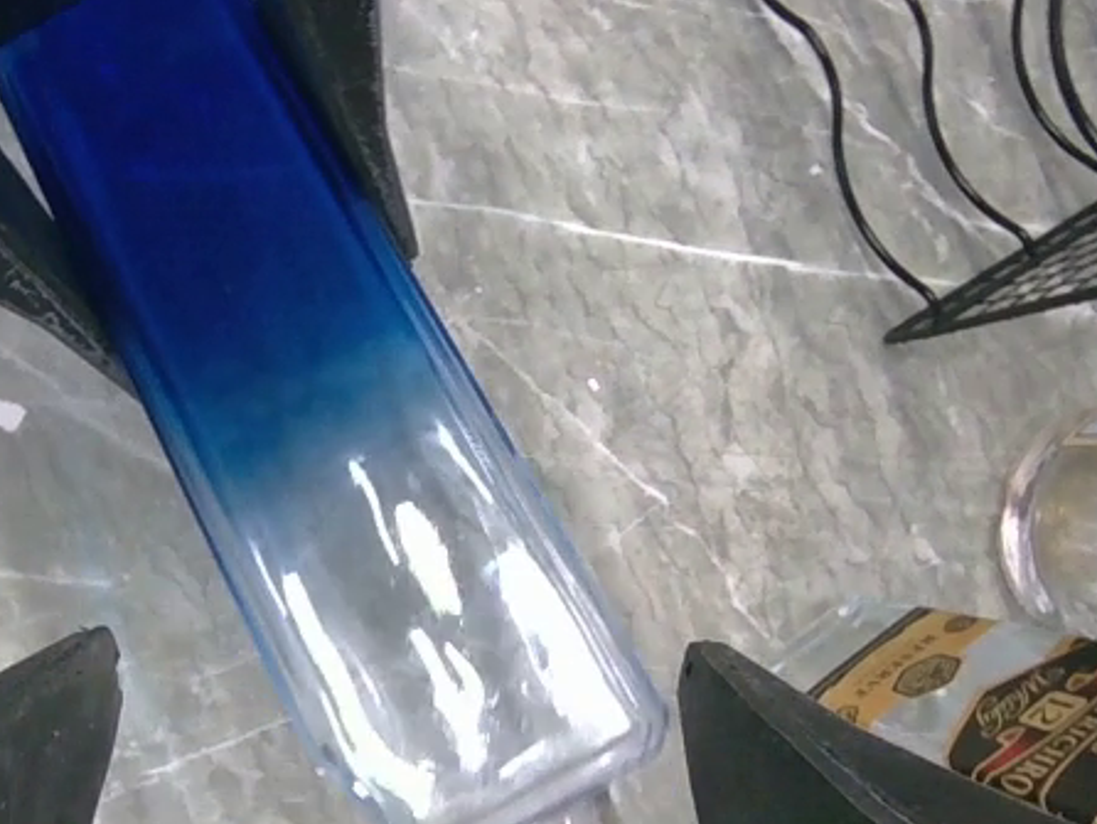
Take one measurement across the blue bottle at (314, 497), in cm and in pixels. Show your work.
Actual size ≈ 6.0 cm
Edges: (215, 554), (484, 400)
Size in the image = √((484 - 215)² + (554 - 400)²) = 310 px
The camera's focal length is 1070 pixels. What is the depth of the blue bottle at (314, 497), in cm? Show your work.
Distance = focal length · actual size / size in the image = 1070 · 6.0 / 310 = 20.7 cm
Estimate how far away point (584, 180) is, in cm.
34.4
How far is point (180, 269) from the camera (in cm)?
21.3
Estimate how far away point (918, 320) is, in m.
0.367
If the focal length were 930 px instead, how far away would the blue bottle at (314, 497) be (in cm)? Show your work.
Distance = focal length · actual size / size in the image = 930 · 6.0 / 310 = 18.0 cm
